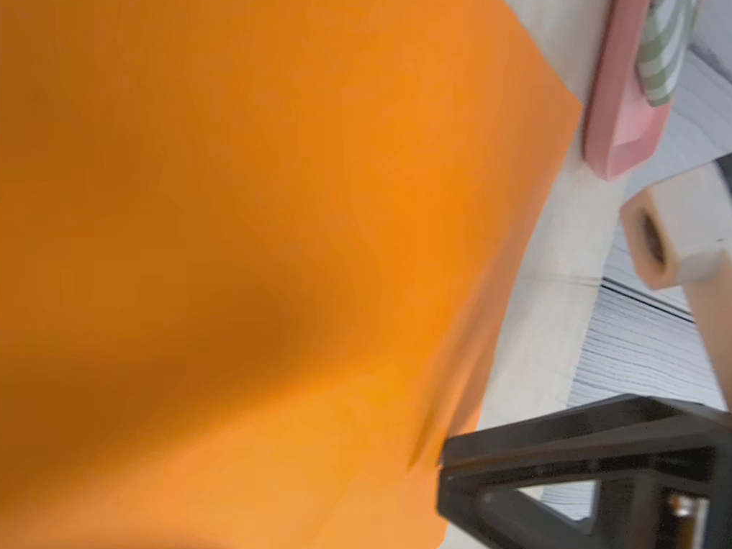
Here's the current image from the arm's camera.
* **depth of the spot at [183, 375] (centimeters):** 6.9
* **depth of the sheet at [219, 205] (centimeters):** 6.8
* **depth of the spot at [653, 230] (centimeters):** 15.1
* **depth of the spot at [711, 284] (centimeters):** 14.7
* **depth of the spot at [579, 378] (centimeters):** 53.5
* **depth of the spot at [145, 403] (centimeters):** 6.5
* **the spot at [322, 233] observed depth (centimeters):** 8.6
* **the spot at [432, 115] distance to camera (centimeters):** 10.7
